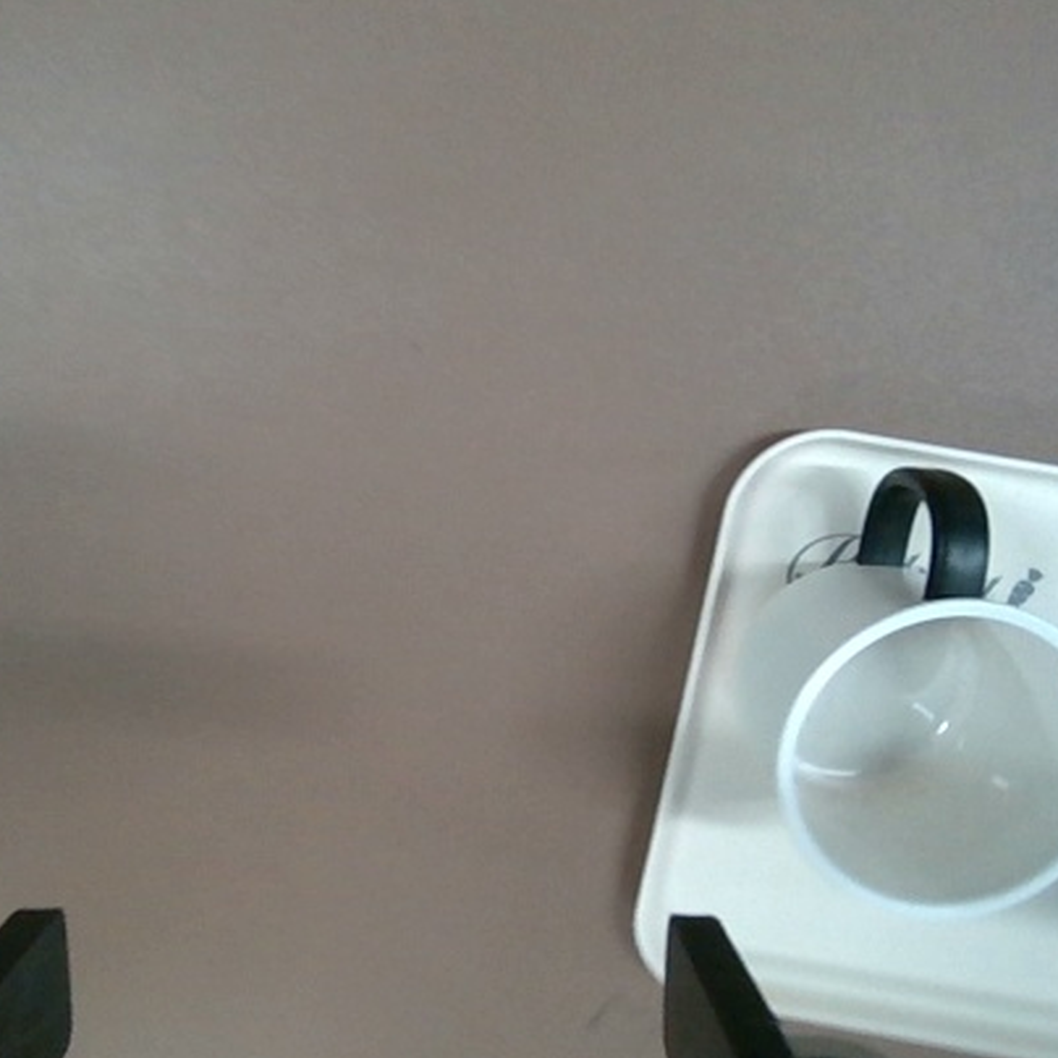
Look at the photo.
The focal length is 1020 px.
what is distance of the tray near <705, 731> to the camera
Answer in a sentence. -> The picture puts the tray near <705, 731> at a depth of 36.9cm.
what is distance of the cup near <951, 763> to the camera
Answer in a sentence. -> The picture puts the cup near <951, 763> at a depth of 35.7cm.
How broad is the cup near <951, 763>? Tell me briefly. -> The cup near <951, 763> measures 8.8cm across.
